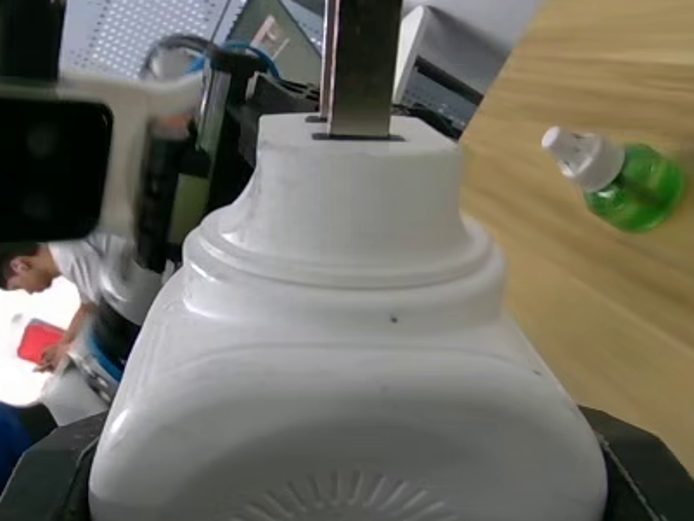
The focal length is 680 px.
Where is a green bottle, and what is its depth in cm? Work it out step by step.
Position in the image: (632, 184)
Opposite edges: (546, 133), (671, 210)
Apparent size = √((671 − 546)² + (210 − 133)²) = 147 px
Real size ≈ 8.0 cm
Depth = focal length × real size / apparent size = 680 × 8.0 / 147 = 37.0 cm
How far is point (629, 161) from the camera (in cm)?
35.6
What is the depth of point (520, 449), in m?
0.07
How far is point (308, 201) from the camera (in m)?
0.07
